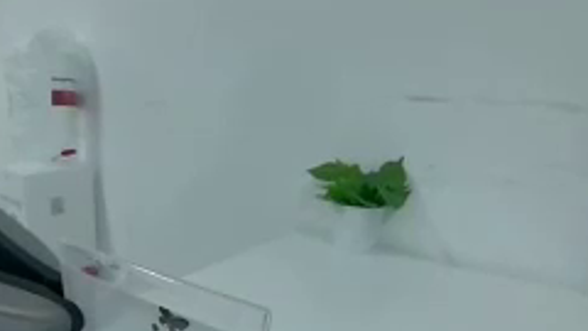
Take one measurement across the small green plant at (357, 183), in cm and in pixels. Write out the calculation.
True size ≈ 16.2 cm
Endpoints: (322, 185), (408, 182)
Size in the image = sqrt((408 - 322)^2 + (185 - 182)^2) = 86 px
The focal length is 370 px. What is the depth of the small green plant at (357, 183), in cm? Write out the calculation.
Depth = focal length * true size / size in the image = 370 * 16.2 / 86 = 69.7 cm
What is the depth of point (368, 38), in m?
0.682
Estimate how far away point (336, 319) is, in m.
0.472
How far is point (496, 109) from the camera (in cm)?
57.1
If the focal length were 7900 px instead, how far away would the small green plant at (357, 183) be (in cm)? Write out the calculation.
Depth = focal length * true size / size in the image = 7900 * 16.2 / 86 = 1488.1 cm
